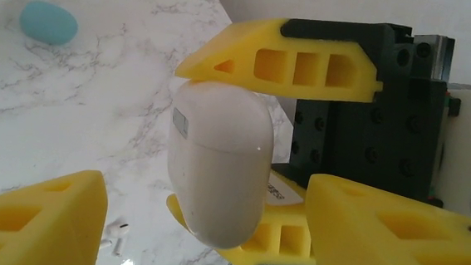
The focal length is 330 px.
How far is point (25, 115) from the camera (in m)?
0.328
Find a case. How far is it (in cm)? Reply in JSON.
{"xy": [218, 173], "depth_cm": 7.8}
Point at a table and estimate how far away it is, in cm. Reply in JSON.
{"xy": [64, 106], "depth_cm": 36.0}
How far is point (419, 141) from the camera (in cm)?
10.9
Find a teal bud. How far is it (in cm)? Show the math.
Pixel: (47, 22)
Opposite edges: (42, 41), (54, 4)
Span in pixels = √((54 - 42)² + (41 - 4)²) = 39 px
True span ≈ 4.5 cm
Depth = focal length · true span / span in pixels = 330 · 4.5 / 39 = 38.1 cm
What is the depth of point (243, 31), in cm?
10.7
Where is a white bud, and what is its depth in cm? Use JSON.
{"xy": [118, 235], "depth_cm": 35.0}
